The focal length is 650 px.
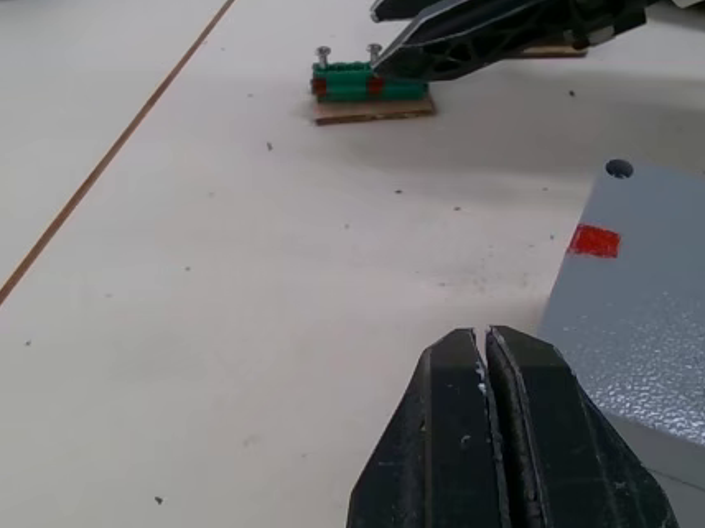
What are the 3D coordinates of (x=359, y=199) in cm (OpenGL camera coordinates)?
(0.3, 2.4, -25.0)

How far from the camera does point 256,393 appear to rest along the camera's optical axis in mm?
202

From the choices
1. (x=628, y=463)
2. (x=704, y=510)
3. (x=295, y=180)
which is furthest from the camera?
(x=295, y=180)

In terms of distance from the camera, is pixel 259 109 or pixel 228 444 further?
pixel 259 109

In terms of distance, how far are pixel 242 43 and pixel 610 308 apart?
0.796 ft

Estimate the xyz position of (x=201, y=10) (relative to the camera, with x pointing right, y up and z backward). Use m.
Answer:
(-0.077, 0.130, -0.347)

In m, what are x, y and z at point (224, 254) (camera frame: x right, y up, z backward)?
(-0.045, 0.003, -0.240)

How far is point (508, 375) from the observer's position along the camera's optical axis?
76 mm

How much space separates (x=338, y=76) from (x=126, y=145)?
9.4 centimetres

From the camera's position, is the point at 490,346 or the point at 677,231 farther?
the point at 677,231

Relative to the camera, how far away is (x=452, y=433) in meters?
0.068

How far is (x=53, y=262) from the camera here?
246 millimetres

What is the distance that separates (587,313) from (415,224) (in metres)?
0.106

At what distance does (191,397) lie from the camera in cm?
20.4

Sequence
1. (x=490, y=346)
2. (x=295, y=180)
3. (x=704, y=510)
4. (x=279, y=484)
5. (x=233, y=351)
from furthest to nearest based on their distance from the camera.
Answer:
(x=295, y=180)
(x=233, y=351)
(x=279, y=484)
(x=704, y=510)
(x=490, y=346)

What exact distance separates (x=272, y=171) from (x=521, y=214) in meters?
0.099

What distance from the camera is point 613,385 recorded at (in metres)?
0.129

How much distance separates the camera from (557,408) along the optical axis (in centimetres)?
6.9

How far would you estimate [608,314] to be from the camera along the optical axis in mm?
140

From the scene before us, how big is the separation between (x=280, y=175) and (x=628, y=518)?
221mm

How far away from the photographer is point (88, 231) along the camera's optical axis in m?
0.254

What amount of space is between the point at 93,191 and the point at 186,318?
0.079 meters
